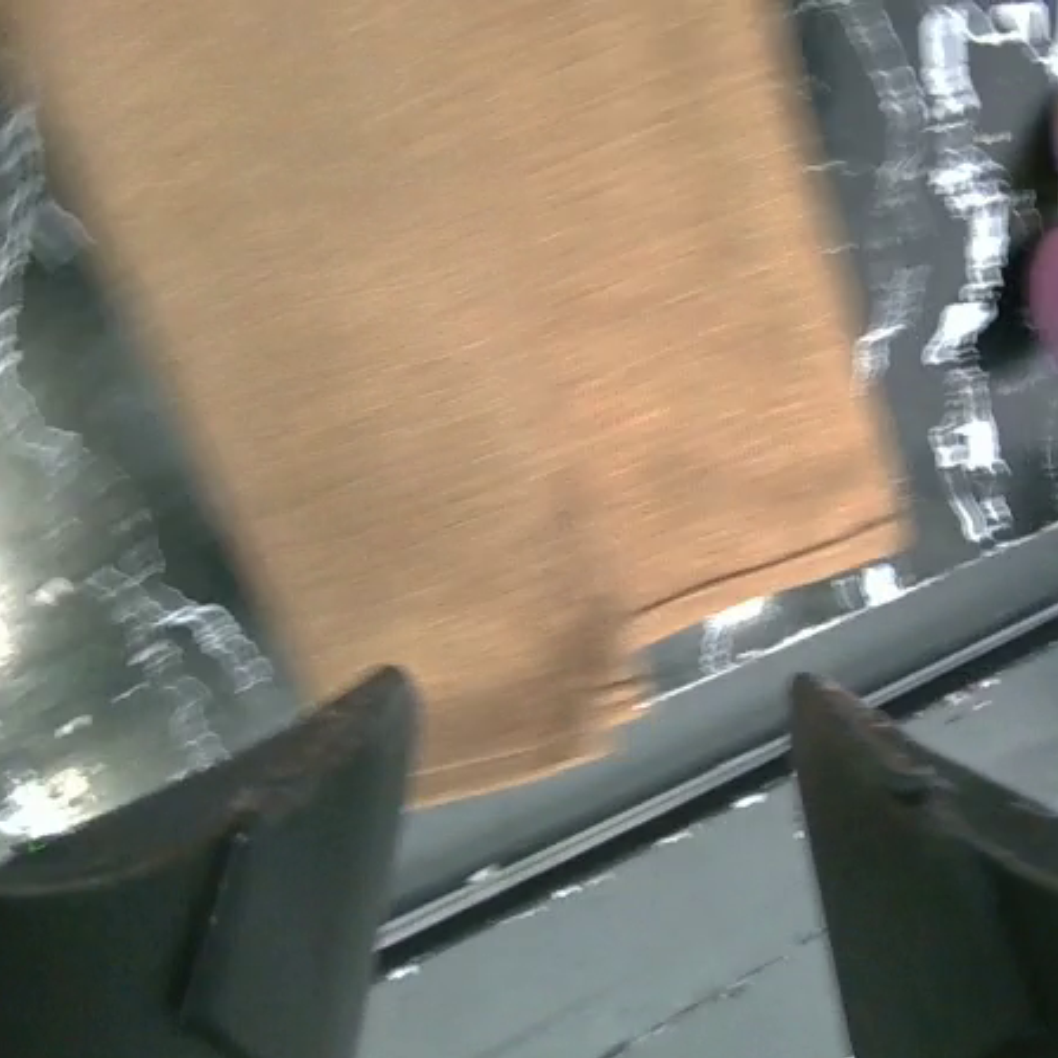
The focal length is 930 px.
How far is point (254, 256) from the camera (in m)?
0.178
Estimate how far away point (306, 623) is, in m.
0.206
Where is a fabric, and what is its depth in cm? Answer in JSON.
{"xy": [467, 273], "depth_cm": 20.0}
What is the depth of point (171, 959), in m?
0.069
